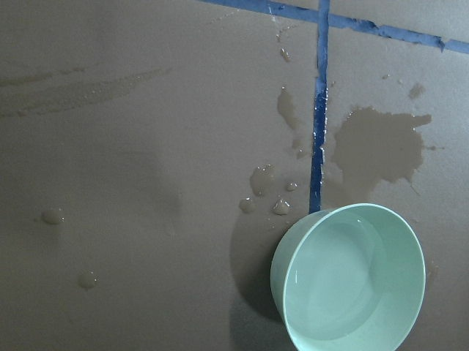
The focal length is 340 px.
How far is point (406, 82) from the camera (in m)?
0.298
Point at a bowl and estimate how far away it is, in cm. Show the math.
Pixel: (347, 270)
Edge pixels: (270, 277), (425, 277)
Size in pixels = 425 - 270 = 155 px
Physical size ~ 11.8 cm
Depth = focal length * physical size / size in pixels = 340 * 11.8 / 155 = 25.9 cm
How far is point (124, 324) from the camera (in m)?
0.230
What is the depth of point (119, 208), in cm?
22.5
